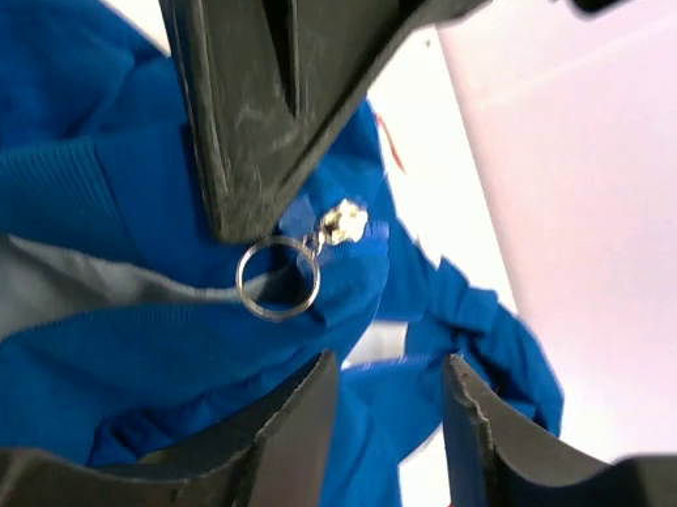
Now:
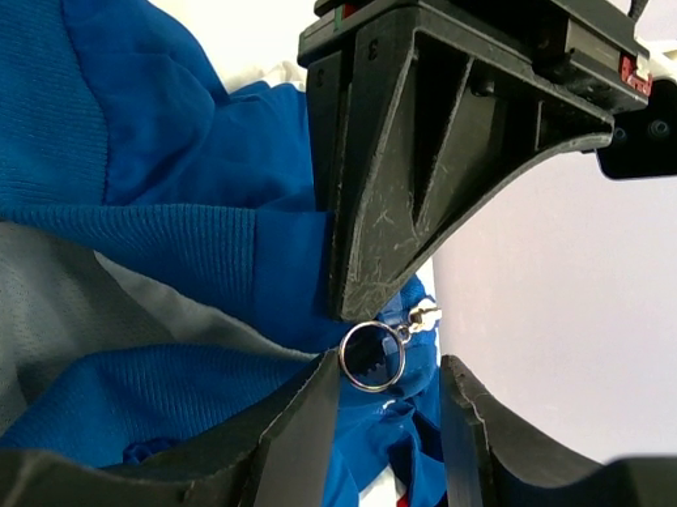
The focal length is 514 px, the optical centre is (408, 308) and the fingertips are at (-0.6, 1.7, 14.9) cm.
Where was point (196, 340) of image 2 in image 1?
[130, 301]
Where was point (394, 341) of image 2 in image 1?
[307, 258]
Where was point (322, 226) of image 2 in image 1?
[177, 140]
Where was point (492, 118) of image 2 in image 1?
out of view
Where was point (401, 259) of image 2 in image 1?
[284, 159]
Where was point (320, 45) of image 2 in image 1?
out of view
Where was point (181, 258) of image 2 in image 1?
[43, 209]
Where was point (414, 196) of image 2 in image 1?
[283, 79]
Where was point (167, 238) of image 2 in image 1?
[13, 189]
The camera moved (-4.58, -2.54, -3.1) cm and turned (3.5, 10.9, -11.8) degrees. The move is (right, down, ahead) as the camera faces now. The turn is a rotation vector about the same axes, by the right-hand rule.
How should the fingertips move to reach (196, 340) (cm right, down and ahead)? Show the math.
Same point in image 1: (130, 301)
Lens distortion: small
With the camera's turn undone = (130, 301) rotated by (-3.5, -10.9, 11.8) degrees = (-6, 258)
Disparity in x = -6 - 196 = -202 px
Pixels from centre = -6 - 408 = -414 px
Depth = (focal length * move right - pixels from centre * move ahead) / disparity = (514 * (-4.58) - (-414) * (-3.1)) / (-202) = (-2354.12 - 1283.4) / (-202) = -3637.52 / (-202) = 18.0 cm
Right of the camera = (x - centre x) * depth / focal length = (196 - 408) * 18.0 / 514 = -7.4 cm
Down from the camera = (y - centre y) * depth / focal length = (340 - 308) * 18.0 / 514 = 1.1 cm
From the fingertips = (right, down, depth) - fingertips = (-7.4, 1.1, 18.0) - (-0.6, 1.7, 14.9) = (-6.8, -0.6, 3.1) cm
Between the fingers? no
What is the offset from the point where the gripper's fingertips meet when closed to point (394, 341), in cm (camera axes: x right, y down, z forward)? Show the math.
Same point in image 1: (307, 258)
Lens distortion: small
With the camera's turn undone = (307, 258) rotated by (-3.5, -10.9, 11.8) degrees = (212, 257)
Disparity in x = 212 - 394 = -182 px
Pixels from centre = 212 - 408 = -196 px
Depth = (focal length * move right - pixels from centre * move ahead) / disparity = (514 * (-4.58) - (-196) * (-3.1)) / (-182) = (-2354.12 - 607.6) / (-182) = -2961.72 / (-182) = 16.3 cm
Right of the camera = (x - centre x) * depth / focal length = (394 - 408) * 16.3 / 514 = -0.4 cm
Down from the camera = (y - centre y) * depth / focal length = (341 - 308) * 16.3 / 514 = 1.0 cm
From the fingertips = (right, down, depth) - fingertips = (-0.4, 1.0, 16.3) - (-0.6, 1.7, 14.9) = (0.2, -0.7, 1.4) cm
Between the fingers? maybe
